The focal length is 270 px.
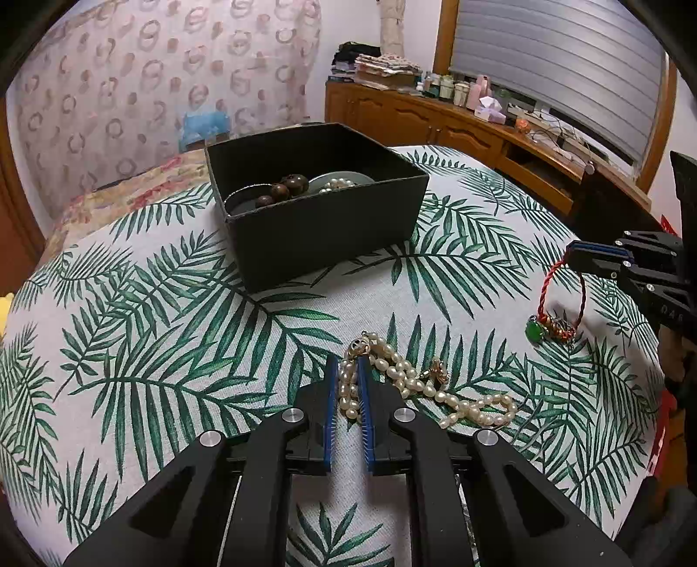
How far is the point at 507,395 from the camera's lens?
0.409ft

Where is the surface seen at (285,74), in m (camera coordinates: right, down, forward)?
(-0.458, -1.613, 1.406)

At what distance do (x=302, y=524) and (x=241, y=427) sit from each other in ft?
0.17

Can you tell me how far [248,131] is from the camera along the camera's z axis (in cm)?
159.6

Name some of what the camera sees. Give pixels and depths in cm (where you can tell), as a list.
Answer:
- bracelet [562, 305]
- pearl necklace [436, 395]
- black box [323, 205]: 13.2 cm
- wooden sideboard [479, 127]: 95.1 cm

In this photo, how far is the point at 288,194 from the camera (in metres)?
0.18

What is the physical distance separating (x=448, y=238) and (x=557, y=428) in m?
0.17

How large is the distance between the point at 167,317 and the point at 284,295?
77 mm

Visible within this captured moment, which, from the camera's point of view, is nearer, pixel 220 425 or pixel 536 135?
pixel 220 425

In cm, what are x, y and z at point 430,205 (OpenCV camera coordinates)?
(7.9, -8.8, 23.8)

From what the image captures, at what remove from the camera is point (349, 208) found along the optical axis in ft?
0.47

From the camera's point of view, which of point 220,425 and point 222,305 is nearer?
point 220,425

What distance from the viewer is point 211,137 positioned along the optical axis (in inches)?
54.78

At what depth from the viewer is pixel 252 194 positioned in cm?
21.6

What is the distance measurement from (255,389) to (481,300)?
5.95 inches

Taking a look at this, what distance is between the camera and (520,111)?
1012 mm

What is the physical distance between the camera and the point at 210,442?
0.203ft

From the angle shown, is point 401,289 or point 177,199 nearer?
point 401,289
